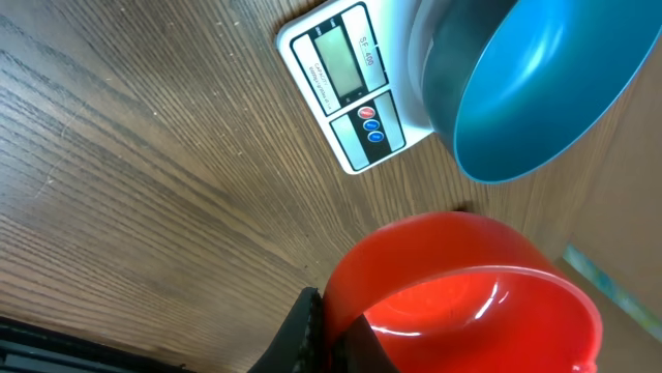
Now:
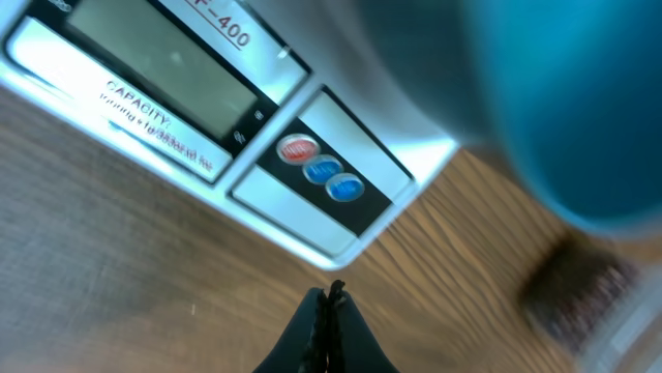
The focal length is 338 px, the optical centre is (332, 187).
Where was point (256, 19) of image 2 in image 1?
[379, 56]
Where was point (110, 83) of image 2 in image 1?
[316, 64]
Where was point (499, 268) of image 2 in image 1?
[421, 211]
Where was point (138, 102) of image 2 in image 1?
[321, 74]
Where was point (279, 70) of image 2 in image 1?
[376, 78]
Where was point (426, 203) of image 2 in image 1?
[402, 160]
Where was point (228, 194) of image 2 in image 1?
[329, 122]
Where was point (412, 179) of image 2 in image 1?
[404, 144]
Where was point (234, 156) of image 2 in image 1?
[341, 107]
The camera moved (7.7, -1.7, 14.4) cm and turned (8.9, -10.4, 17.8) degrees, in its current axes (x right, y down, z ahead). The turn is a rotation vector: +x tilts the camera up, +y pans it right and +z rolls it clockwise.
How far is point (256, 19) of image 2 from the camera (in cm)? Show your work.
Match in image 1: (379, 56)
Lens distortion: small
With the camera's turn undone = (379, 56) rotated by (-8.9, 10.4, -17.8) degrees = (405, 93)
Parallax in x = 405 - 256 = 149 px
Pixels from centre = 405 - 332 = 73 px
Depth = (focal length * move right - pixels from centre * move ahead) / parallax = (338 * 7.7 - 73 * 14.4) / 149 = (2602.6 - 1051.2) / 149 = 1551.4 / 149 = 10.4 cm
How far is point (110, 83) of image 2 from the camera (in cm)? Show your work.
Match in image 1: (316, 64)
Lens distortion: small
With the camera's turn undone = (316, 64) rotated by (-8.9, 10.4, -17.8) degrees = (349, 121)
Parallax in x = 349 - 110 = 239 px
Pixels from centre = 349 - 332 = 17 px
Depth = (focal length * move right - pixels from centre * move ahead) / parallax = (338 * 7.7 - 17 * 14.4) / 239 = (2602.6 - 244.8) / 239 = 2357.8 / 239 = 9.9 cm
